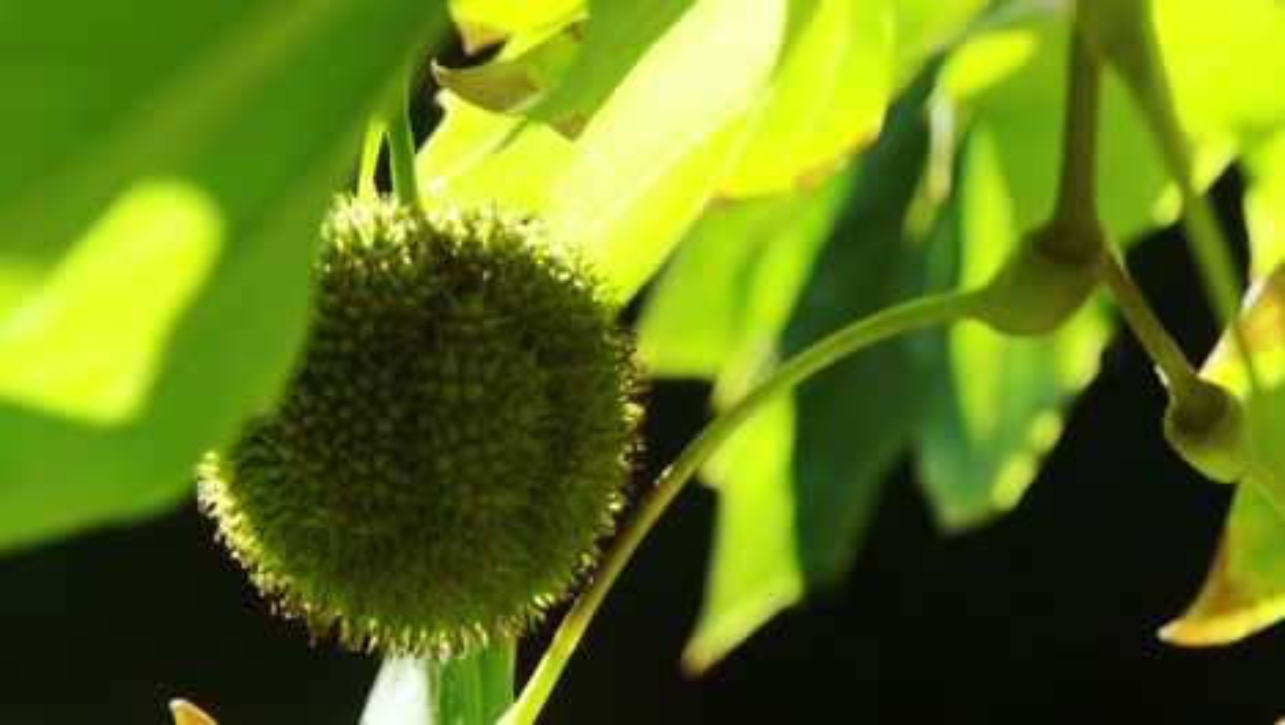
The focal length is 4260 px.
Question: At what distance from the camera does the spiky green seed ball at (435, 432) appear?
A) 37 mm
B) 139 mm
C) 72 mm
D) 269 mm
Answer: D) 269 mm

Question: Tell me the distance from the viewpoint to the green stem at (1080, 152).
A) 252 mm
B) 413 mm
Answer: A) 252 mm

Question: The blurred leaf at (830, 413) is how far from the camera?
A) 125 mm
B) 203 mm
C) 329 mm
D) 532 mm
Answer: C) 329 mm

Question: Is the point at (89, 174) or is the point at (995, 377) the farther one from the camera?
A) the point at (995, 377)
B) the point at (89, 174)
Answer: A) the point at (995, 377)

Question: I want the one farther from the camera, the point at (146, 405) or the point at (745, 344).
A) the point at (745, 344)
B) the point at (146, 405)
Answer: A) the point at (745, 344)

